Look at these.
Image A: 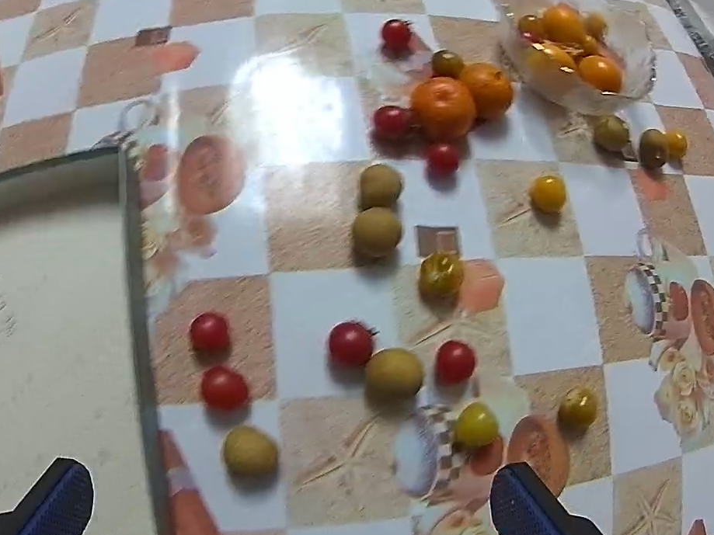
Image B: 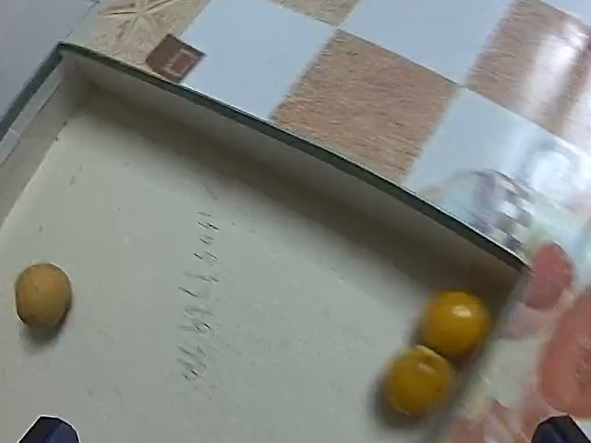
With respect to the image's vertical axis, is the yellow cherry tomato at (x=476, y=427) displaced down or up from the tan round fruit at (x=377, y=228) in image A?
down

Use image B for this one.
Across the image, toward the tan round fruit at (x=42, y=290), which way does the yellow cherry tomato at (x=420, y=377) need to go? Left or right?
left

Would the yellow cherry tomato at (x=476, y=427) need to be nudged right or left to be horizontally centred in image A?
left

